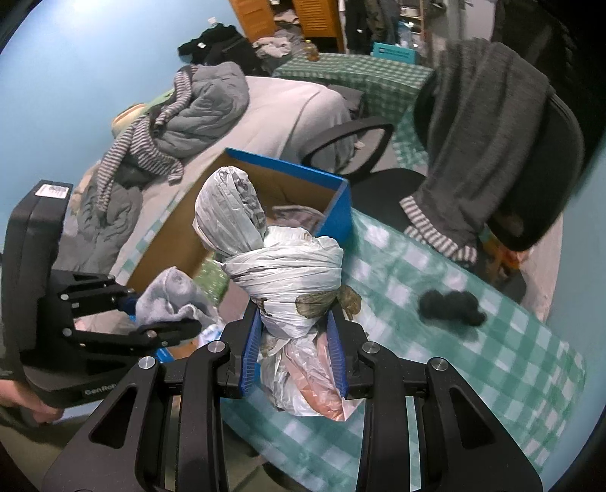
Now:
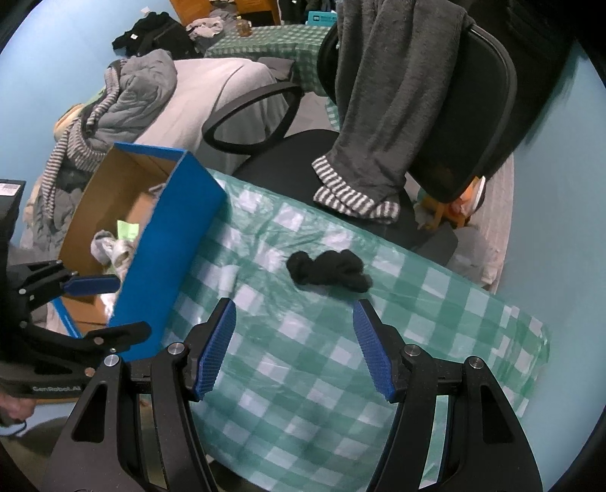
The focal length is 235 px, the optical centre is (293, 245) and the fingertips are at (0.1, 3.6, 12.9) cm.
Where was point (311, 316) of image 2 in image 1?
[430, 346]
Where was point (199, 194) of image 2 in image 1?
[334, 223]
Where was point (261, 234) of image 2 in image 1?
[391, 269]
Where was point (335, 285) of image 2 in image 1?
[454, 321]
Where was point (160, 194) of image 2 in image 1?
[309, 218]
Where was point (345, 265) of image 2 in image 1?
[469, 304]
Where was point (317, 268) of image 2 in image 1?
[448, 306]
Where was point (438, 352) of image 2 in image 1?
[515, 377]
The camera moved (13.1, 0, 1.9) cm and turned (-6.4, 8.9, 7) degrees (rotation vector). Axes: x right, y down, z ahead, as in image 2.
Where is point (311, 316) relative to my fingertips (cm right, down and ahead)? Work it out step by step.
Same point in image 1: (430, 346)
Lens distortion: too large to triangulate
Estimated depth: about 26.5 cm
Right of the camera: about 2.2 cm
Down from the camera: about 8.3 cm
Offset = (right, down, depth) - fingertips = (2.2, 8.3, 26.5) - (0.1, 3.6, 12.9) = (2.1, 4.7, 13.6) cm
Would closing now pinch that exact spot? no
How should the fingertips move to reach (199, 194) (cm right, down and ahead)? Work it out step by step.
Same point in image 1: (334, 223)
Lens distortion: too large to triangulate
Estimated depth: about 27.9 cm
Right of the camera: about -12.1 cm
Down from the camera: about -6.5 cm
Offset = (right, down, depth) - fingertips = (-12.1, -6.5, 27.9) - (0.1, 3.6, 12.9) = (-12.2, -10.1, 15.0) cm
Would closing now pinch that exact spot? no
